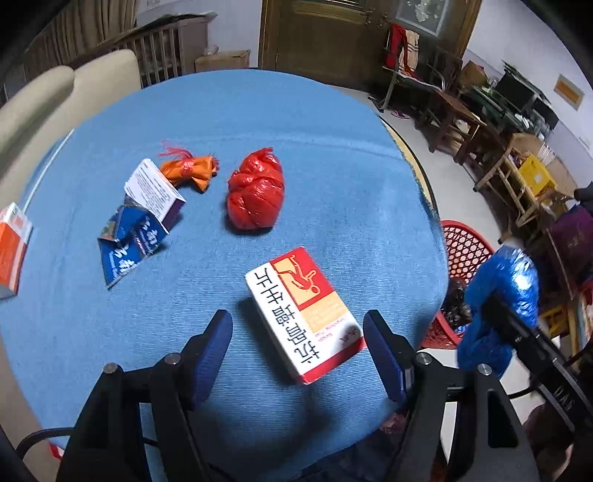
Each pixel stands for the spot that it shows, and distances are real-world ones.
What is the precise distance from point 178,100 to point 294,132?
0.993 feet

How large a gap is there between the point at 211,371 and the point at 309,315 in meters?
0.072

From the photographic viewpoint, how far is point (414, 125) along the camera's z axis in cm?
175.4

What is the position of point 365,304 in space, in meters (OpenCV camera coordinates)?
(0.063, 0.045, 0.194)

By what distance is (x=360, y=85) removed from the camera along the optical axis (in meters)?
2.005

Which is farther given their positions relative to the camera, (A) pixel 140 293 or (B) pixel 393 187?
(B) pixel 393 187

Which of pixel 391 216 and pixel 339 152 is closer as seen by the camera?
pixel 391 216

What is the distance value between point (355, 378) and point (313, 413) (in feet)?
0.145

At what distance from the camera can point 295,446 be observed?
0.421 ft

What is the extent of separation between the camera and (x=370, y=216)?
246mm

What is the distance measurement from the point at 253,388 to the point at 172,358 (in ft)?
0.338

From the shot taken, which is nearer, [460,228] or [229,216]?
[229,216]

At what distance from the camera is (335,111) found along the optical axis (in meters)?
0.376

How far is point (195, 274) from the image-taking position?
0.622ft

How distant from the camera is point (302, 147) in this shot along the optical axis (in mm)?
296

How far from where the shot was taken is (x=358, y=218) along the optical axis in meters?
0.242

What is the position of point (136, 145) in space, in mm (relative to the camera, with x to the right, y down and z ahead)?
(-266, -180, 278)

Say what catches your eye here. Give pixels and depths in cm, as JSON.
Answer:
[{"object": "blue cloth", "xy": [296, 122], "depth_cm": 33.4}, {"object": "table", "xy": [333, 156], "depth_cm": 29.4}, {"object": "red-and-white carton", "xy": [304, 311], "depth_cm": 13.7}]
